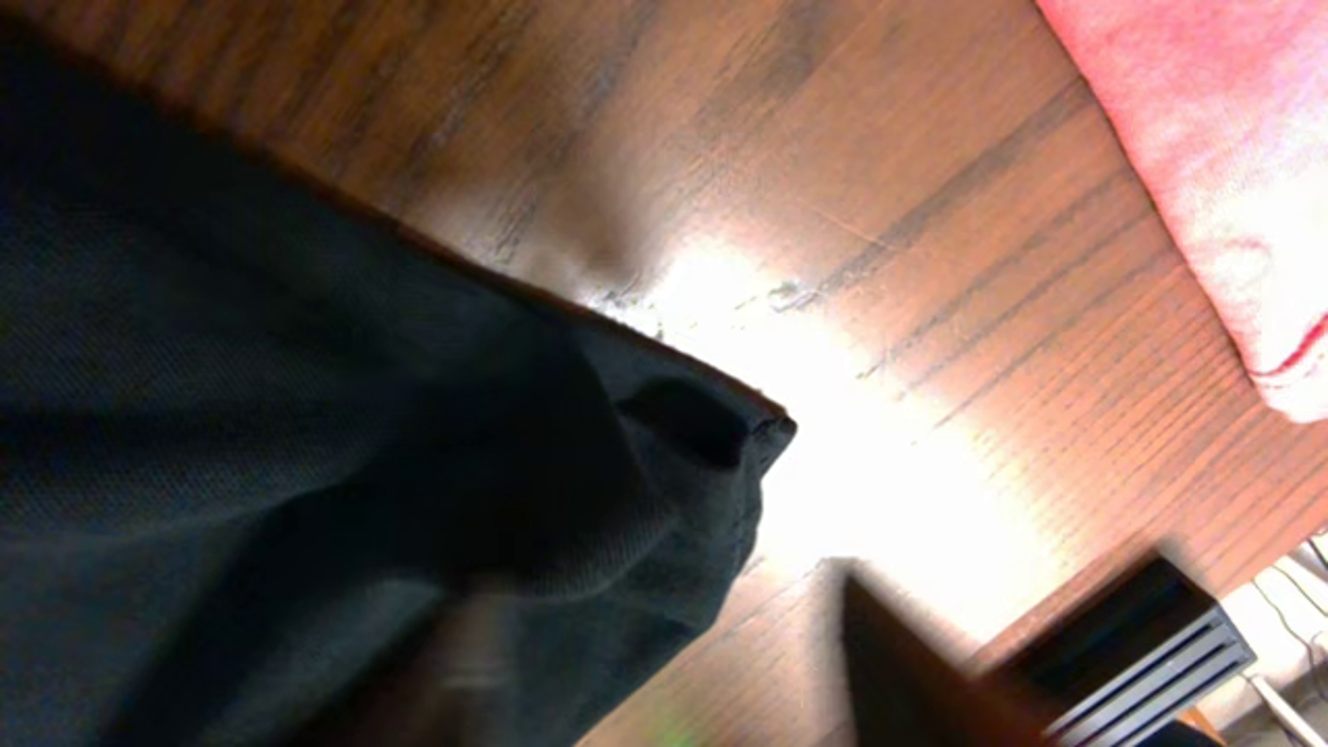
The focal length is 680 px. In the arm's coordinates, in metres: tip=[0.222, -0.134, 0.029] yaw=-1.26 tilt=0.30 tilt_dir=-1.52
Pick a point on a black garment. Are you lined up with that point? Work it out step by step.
Black garment: at (324, 428)
Going straight down, the gripper lands at: (626, 534)
Offset right in the picture ≈ -0.045 m
Offset up in the picture ≈ 0.018 m
Picture right, in the arm's axes = (cos(yaw), sin(yaw)) = (cos(-1.26), sin(-1.26)) = (0.306, -0.952)
Picture up, in the arm's axes = (-sin(yaw), cos(yaw)) = (0.952, 0.306)
Move = offset right · picture right + offset up · picture up = -0.045 · (0.306, -0.952) + 0.018 · (0.952, 0.306) = (0.003, 0.048) m
Goal = tip + move = (0.222, -0.134) + (0.003, 0.048) = (0.225, -0.086) m
Length of the move = √(0.003² + 0.048²) = 0.048 m
Lined up (within 0.02 m)? 0.048 ≥ 0.02, so no
